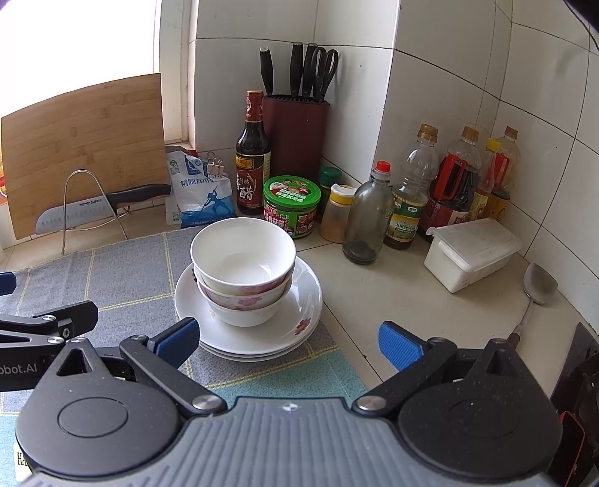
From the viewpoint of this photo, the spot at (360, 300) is 40.1 cm away.
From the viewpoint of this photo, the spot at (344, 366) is 31.0 cm away.
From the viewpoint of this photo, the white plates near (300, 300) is 35.5 cm away.
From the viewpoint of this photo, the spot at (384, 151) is 42.4 cm away.
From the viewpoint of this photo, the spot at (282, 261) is 29.8 cm away.
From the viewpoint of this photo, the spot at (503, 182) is 48.8 cm away.
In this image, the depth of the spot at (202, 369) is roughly 29.1 cm.
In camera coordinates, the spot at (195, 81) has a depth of 44.1 cm.
